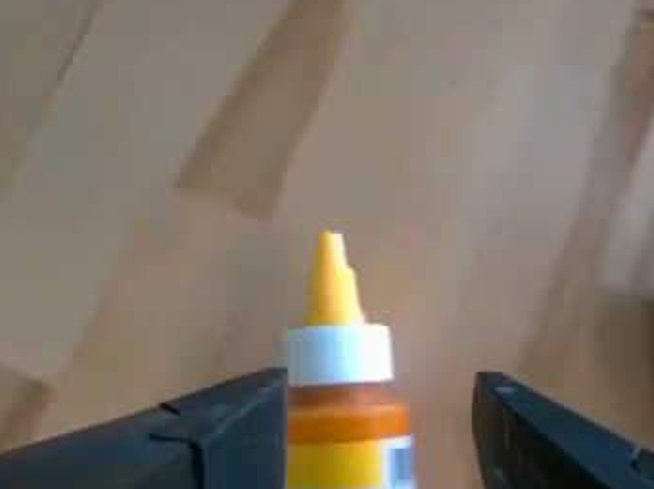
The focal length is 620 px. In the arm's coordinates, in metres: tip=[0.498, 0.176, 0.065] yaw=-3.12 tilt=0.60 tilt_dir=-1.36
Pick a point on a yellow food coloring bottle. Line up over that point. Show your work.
Yellow food coloring bottle: at (348, 461)
Spot straight below the gripper: (396, 402)
Gap right in the image ≈ -0.011 m
Gap up in the image ≈ -0.013 m
Image right, in the arm's axes = (cos(yaw), sin(yaw)) = (cos(-3.12), sin(-3.12)) = (-1.000, -0.022)
Image up, in the arm's axes = (-sin(yaw), cos(yaw)) = (0.022, -1.000)
Move = gap right * image right + gap up * image up = -0.011 * (-1.000, -0.022) + (-0.013) * (0.022, -1.000) = (0.011, 0.013) m
Goal = tip + move = (0.498, 0.176) + (0.011, 0.013) = (0.509, 0.189) m
Length of the move = sqrt(0.011^2 + 0.013^2) = 0.017 m
Already lined up (within 0.02 m)? 0.017 < 0.02, so yes
